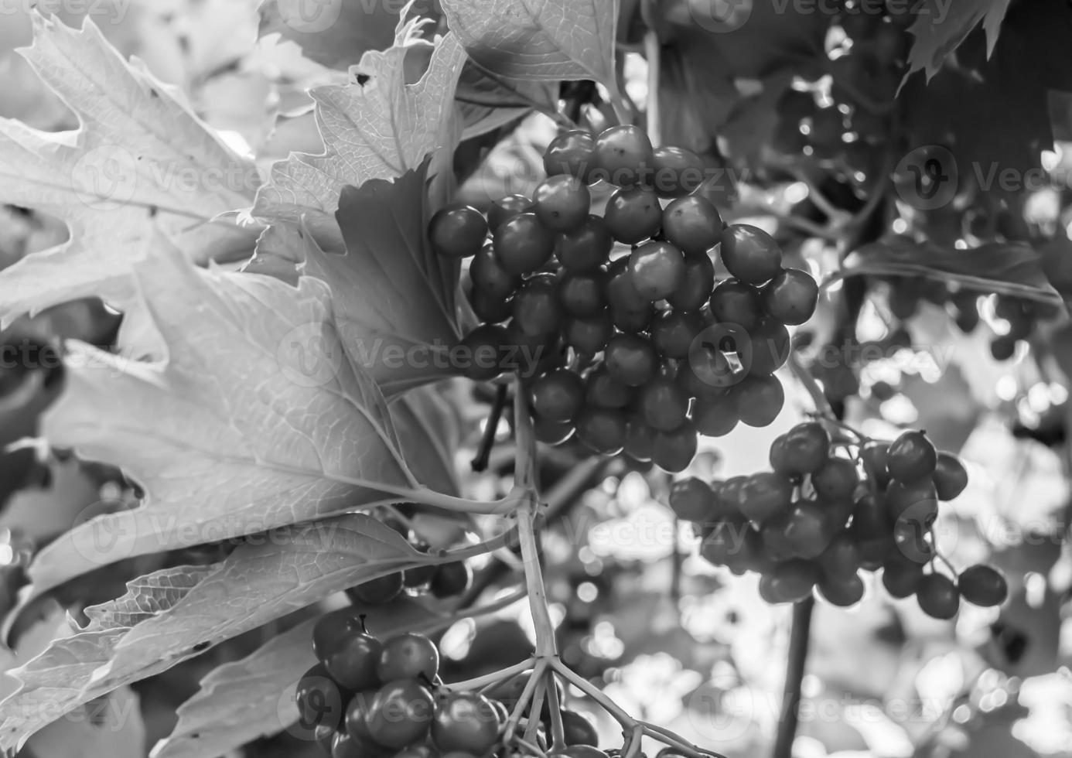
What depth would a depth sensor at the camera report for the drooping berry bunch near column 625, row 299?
22.9 cm
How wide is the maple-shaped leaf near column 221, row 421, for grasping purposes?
5.4 cm
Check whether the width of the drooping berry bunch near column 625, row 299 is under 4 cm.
no
